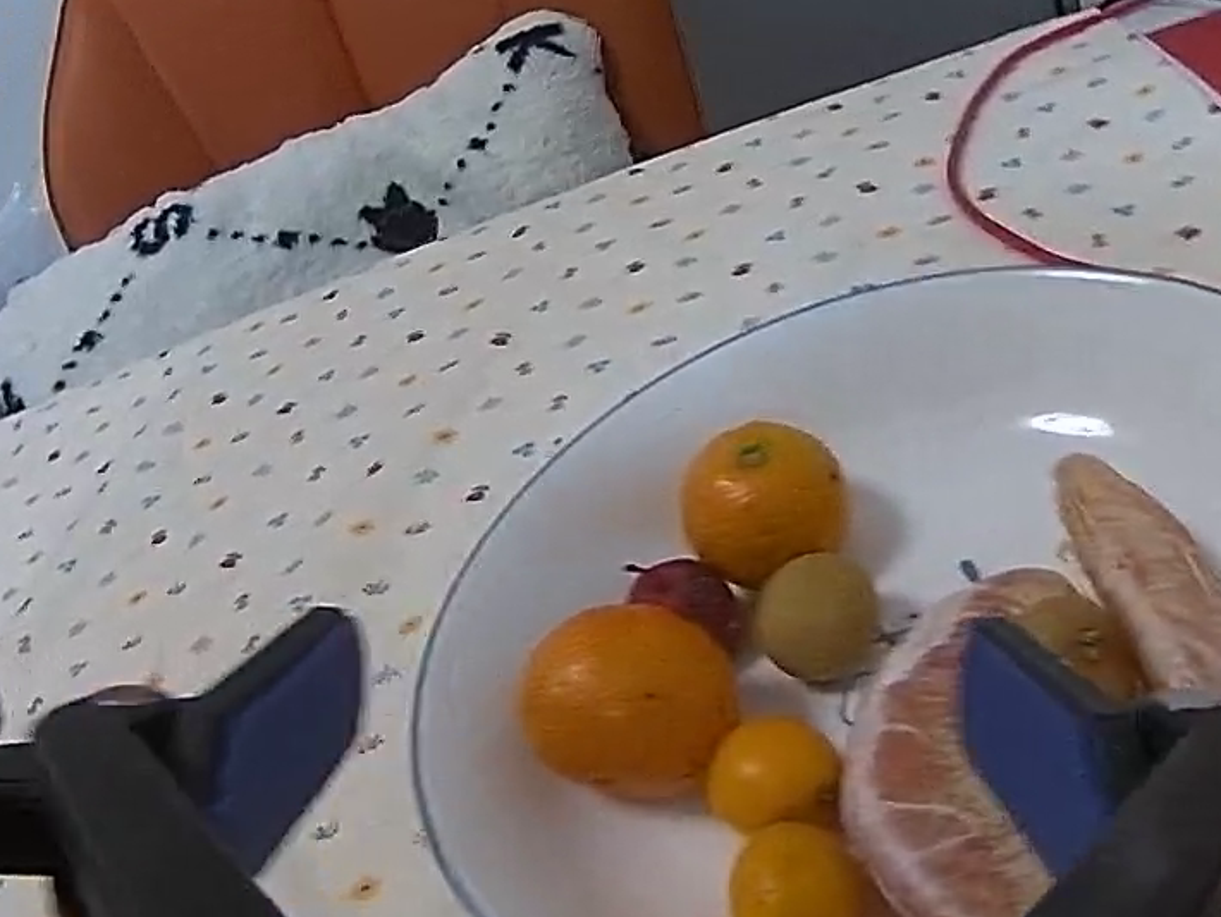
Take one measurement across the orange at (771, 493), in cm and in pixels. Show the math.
Physical span ≈ 3.7 cm
Opposite edges: (687, 536), (836, 461)
Apparent span = √((836 - 687)² + (536 - 461)²) = 167 px
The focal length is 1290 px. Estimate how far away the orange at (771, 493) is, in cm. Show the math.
Depth = focal length × physical span / apparent span = 1290 × 3.7 / 167 = 28.6 cm
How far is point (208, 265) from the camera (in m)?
0.809
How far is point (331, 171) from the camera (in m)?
0.846
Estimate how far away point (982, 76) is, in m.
0.502
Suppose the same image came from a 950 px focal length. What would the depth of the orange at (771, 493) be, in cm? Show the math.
Depth = focal length × physical span / apparent span = 950 × 3.7 / 167 = 21.0 cm
